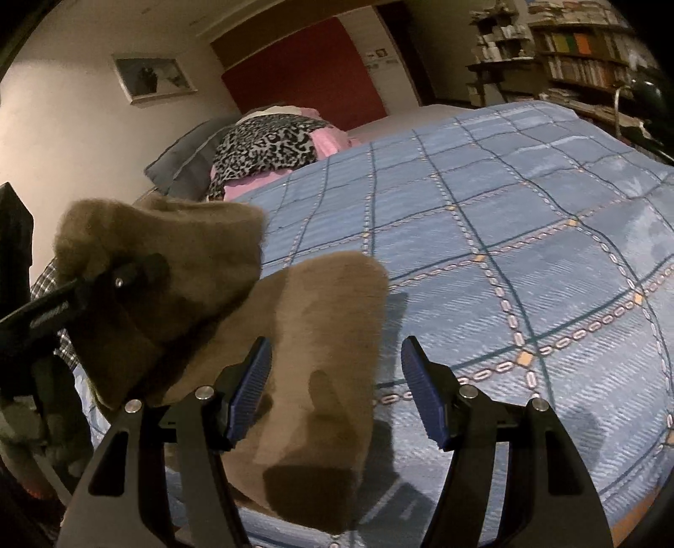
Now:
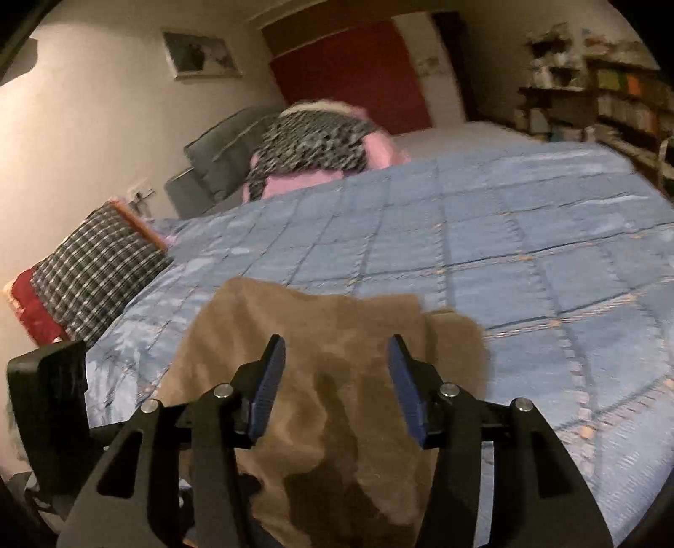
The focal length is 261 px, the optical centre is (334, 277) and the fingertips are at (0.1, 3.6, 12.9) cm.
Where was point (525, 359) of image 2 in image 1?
[443, 294]
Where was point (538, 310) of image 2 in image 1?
[462, 248]
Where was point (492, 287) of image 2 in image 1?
[415, 238]
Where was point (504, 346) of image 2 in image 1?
[422, 286]
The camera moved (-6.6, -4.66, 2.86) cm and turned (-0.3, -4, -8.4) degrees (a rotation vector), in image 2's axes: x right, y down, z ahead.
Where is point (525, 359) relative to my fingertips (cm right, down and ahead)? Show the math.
In image 1: (443, 294)
Lens distortion: too large to triangulate
Estimated depth: about 18.5 cm
Right of the camera: about 17.8 cm
Down from the camera: about 7.6 cm
Offset = (right, down, depth) - fingertips = (17.8, 7.6, 18.5) - (0.1, 3.6, 12.9) = (17.7, 4.0, 5.6) cm
Would closing now pinch that exact spot? no
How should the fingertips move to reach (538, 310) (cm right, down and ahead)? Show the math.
In image 1: (462, 248)
Lens distortion: too large to triangulate
Estimated depth: about 22.3 cm
Right of the camera: about 23.0 cm
Down from the camera: about 3.7 cm
Offset = (right, down, depth) - fingertips = (23.0, 3.7, 22.3) - (0.1, 3.6, 12.9) = (22.9, 0.1, 9.4) cm
Would closing now pinch that exact spot? no
